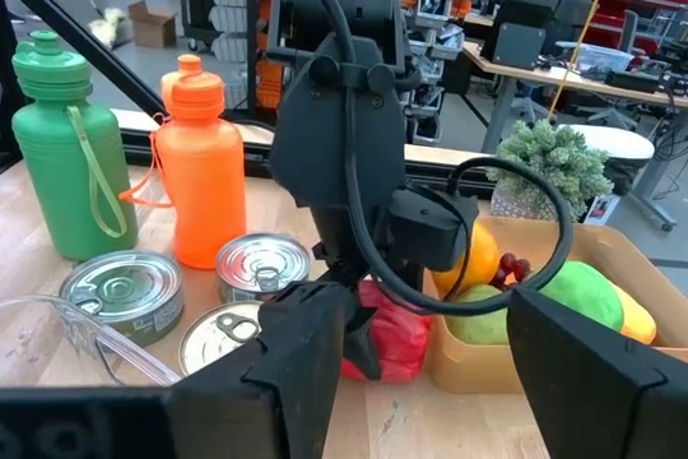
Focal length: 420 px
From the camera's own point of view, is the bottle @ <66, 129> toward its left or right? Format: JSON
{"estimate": "left"}
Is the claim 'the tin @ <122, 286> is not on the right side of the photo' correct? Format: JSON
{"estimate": "yes"}
